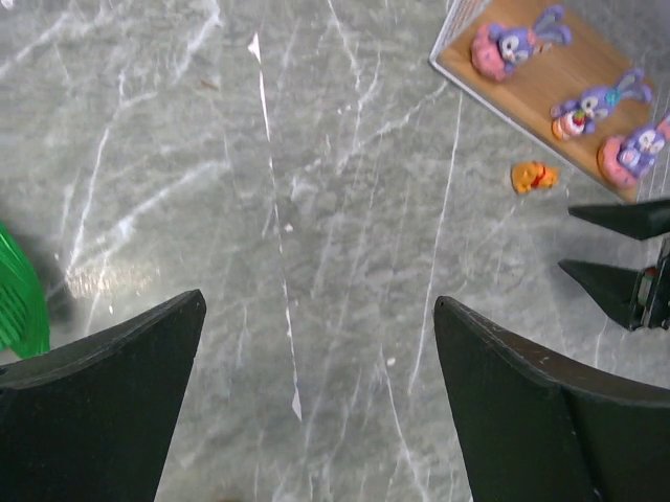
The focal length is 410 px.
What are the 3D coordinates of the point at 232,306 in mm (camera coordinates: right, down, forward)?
(-77, 41, 312)

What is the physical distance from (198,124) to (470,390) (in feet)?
0.968

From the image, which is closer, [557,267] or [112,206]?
[112,206]

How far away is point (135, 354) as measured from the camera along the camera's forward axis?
0.325 ft

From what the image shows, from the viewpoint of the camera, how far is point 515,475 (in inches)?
3.25

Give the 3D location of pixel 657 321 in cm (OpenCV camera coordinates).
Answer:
(25.2, 5.3, 31.5)

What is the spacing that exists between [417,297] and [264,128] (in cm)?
19.9

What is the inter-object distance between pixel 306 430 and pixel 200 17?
0.348 metres

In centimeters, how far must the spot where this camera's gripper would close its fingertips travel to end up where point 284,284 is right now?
18.2

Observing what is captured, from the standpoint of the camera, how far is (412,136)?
39.7 centimetres

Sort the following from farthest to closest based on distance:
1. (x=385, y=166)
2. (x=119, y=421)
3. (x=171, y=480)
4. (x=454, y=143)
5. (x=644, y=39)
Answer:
(x=644, y=39) > (x=454, y=143) > (x=385, y=166) > (x=171, y=480) > (x=119, y=421)

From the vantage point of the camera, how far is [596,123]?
47.9cm

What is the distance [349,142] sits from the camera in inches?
14.60

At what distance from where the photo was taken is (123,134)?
11.97 inches

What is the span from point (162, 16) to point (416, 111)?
0.238 meters

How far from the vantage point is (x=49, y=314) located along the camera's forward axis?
269 mm

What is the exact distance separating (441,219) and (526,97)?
181mm

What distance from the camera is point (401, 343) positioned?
35.6cm

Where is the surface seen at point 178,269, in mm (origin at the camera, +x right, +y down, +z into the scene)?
(-115, 12, 302)

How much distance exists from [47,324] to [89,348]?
183 millimetres

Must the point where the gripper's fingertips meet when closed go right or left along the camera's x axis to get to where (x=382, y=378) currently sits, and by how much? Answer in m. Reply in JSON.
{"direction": "right", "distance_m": 0.047}

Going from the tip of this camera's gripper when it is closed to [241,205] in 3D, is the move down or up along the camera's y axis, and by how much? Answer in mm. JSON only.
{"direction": "up", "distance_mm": 56}

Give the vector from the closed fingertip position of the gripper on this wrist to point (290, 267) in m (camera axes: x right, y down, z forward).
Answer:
(-0.029, -0.007, 0.183)

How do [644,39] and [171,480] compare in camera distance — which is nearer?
[171,480]

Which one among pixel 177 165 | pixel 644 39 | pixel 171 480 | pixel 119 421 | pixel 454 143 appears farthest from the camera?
pixel 644 39

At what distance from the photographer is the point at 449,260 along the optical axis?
388 mm
